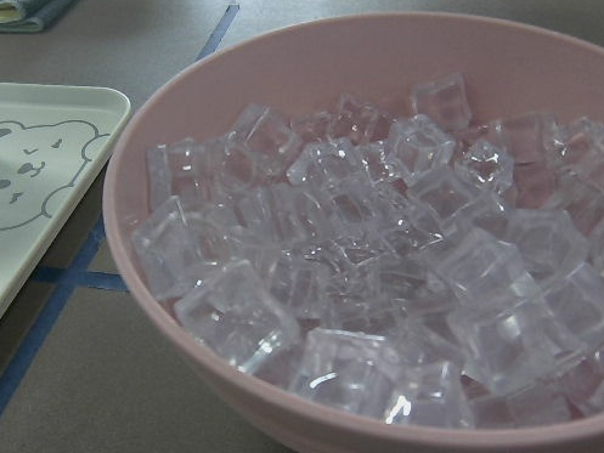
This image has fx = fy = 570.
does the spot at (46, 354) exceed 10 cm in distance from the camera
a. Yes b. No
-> a. Yes
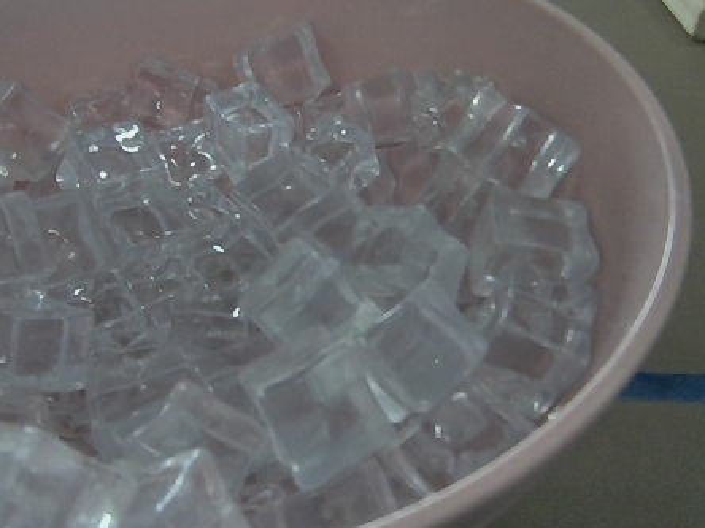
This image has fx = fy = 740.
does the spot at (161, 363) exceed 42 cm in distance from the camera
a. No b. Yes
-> a. No
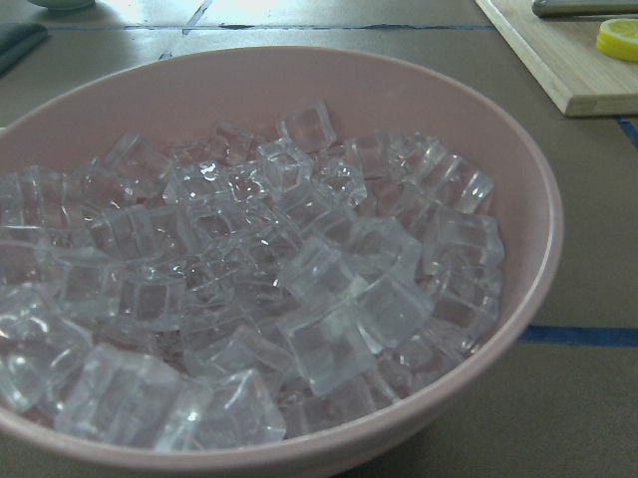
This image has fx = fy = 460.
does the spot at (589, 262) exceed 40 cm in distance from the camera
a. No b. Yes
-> a. No
